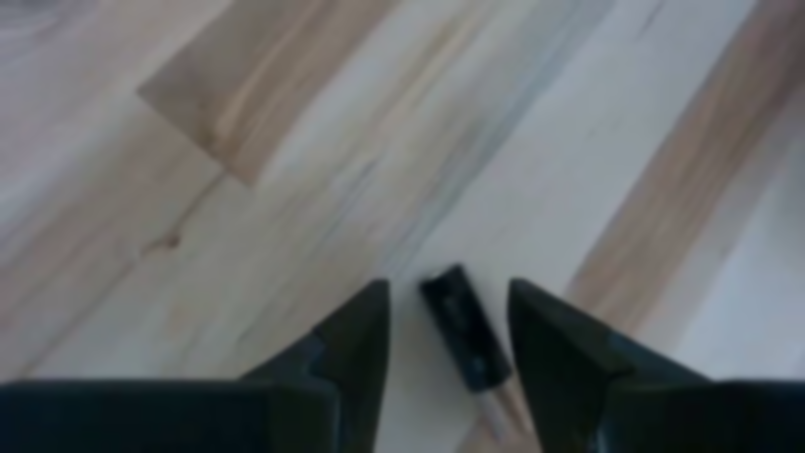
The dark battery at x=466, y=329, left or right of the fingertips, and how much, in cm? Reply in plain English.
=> 0.5 centimetres right, more or less.
